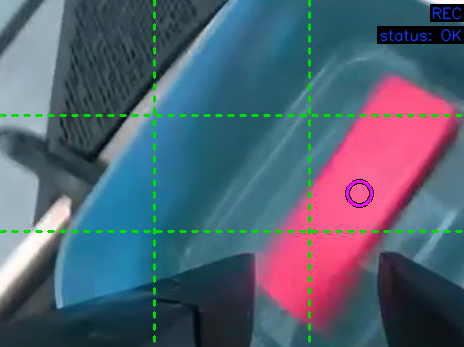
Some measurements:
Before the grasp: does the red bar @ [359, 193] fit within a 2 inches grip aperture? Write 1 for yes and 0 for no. 1
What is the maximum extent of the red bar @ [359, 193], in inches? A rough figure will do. 4 inches
